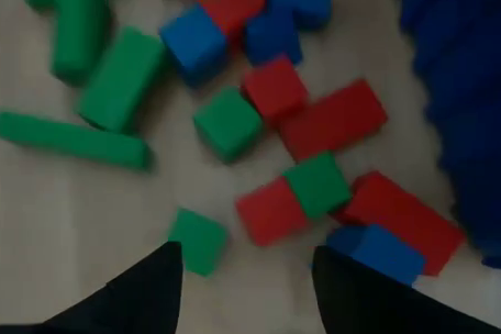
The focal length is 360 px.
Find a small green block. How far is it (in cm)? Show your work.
Position in the image: (196, 241)
Edges: (170, 233), (221, 253)
Size in the image = √((221 − 170)² + (253 − 233)²) = 55 px
Physical size ≈ 3.0 cm
Distance = focal length × physical size ÷ size in the image = 360 × 3.0 ÷ 55 = 19.6 cm
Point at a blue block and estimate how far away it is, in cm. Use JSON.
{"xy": [388, 255], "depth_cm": 17.0}
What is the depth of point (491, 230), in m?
0.192
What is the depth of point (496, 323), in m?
0.215
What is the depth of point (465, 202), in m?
0.213
